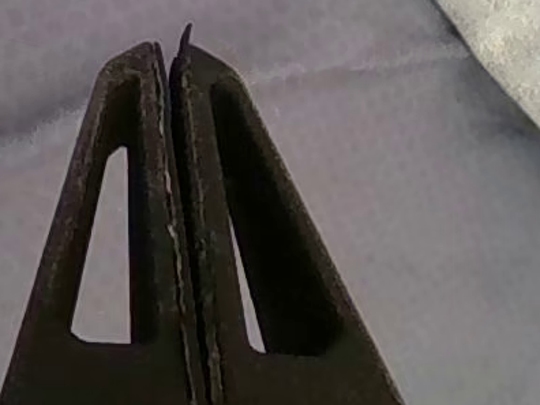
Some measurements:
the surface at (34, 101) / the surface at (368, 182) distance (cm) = 15
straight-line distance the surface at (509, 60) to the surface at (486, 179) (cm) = 6
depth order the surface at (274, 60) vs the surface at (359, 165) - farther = surface at (359, 165)
